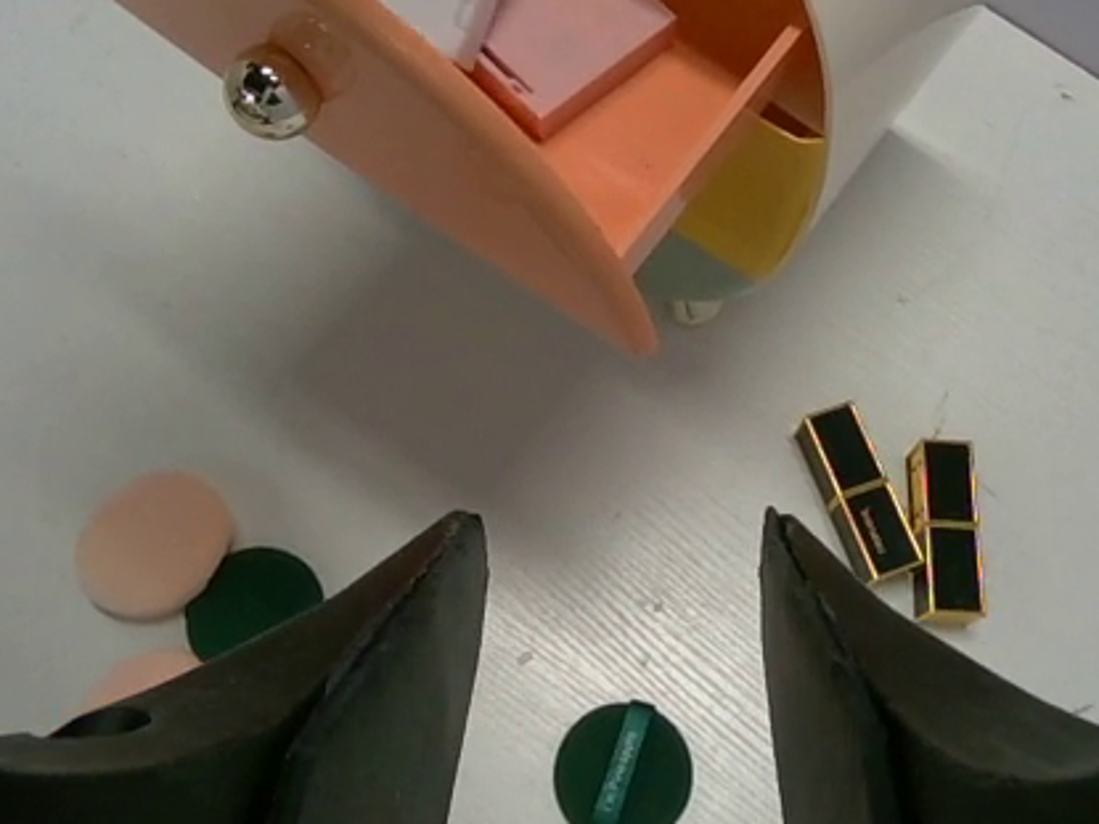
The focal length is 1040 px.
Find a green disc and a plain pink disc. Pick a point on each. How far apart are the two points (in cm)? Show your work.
Green disc: at (260, 586), depth ~ 40.3 cm
Plain pink disc: at (154, 541), depth ~ 40.3 cm
Offset in the image plane ~ 4.5 cm
Depth offset = 40.3 - 40.3 = 0.0 cm
Total distance = sqrt(offset in the image plane**2 + depth offset**2) = sqrt(4.5**2 + 0.0**2) = 4.5 cm
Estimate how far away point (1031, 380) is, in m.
0.474
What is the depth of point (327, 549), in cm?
41.8
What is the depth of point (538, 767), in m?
0.395
